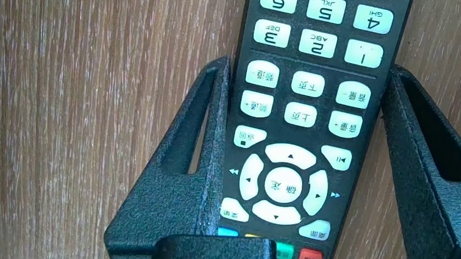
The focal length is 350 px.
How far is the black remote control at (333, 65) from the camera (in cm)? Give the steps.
Actual span ≈ 4.8 cm
Opposite edges: (241, 38), (385, 81)
Span in the image = √((385 - 241)² + (81 - 38)²) = 150 px
Depth = focal length · actual span / span in the image = 350 · 4.8 / 150 = 11.2 cm
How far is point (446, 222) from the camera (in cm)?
7.1
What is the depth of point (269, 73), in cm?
11.5
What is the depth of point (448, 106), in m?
0.13
